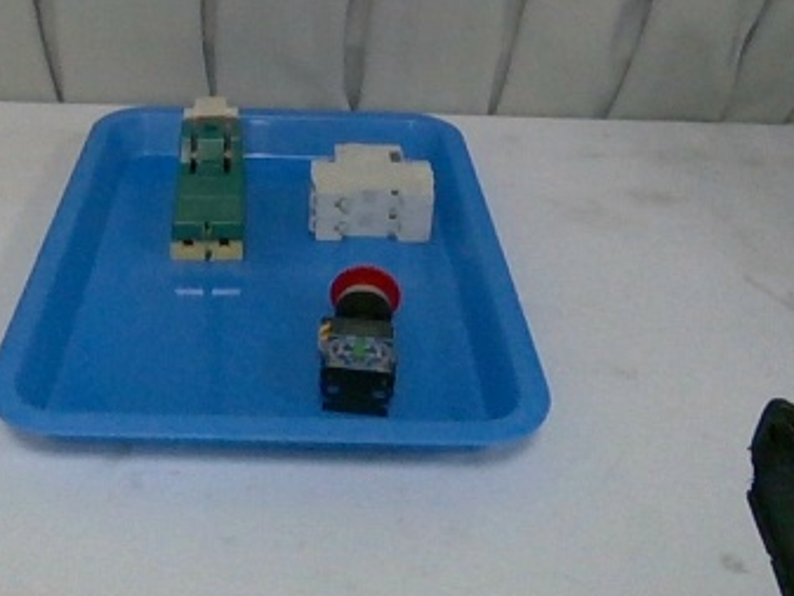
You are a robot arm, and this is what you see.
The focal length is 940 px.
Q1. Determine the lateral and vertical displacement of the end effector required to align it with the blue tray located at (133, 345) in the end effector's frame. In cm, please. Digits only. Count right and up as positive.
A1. (-8.2, -25.4)

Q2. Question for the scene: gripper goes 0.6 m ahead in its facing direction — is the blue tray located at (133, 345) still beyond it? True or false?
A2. False

